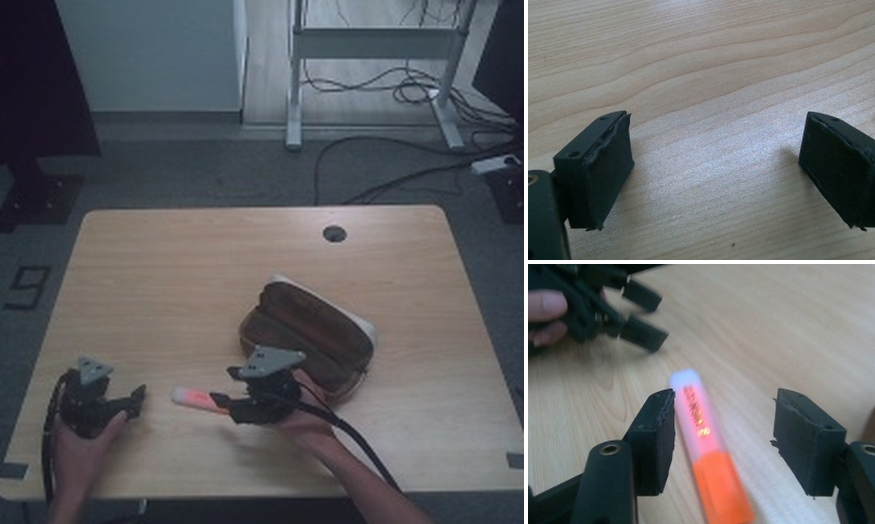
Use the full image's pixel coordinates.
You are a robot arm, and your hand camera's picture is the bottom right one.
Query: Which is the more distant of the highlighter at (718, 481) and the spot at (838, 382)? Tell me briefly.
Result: The spot at (838, 382) is further.
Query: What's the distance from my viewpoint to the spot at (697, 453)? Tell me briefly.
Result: The depth is 0.15 m.
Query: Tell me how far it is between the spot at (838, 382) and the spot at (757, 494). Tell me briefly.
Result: Estimated: 0.12 m.
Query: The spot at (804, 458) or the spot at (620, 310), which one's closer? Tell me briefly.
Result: The closer one is the spot at (804, 458).
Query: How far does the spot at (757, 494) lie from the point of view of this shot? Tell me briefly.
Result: Roughly 0.14 m.
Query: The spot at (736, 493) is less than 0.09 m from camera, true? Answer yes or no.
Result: No.
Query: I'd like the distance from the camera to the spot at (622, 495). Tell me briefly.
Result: About 0.05 m.
